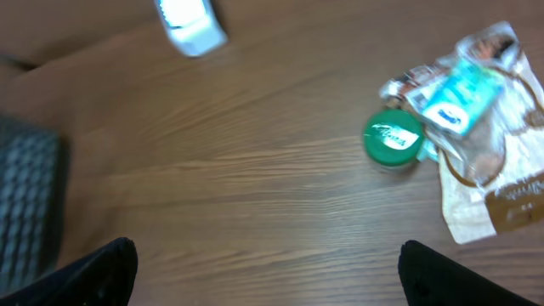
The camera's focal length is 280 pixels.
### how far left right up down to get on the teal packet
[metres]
Right: 0.208 m, then up: 0.007 m.

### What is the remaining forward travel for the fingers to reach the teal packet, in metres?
0.218 m.

